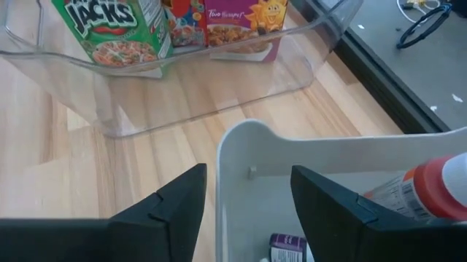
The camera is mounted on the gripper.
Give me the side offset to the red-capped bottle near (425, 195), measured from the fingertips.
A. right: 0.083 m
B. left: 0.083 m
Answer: A. right: 0.083 m
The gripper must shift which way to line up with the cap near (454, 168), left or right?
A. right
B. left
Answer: A. right
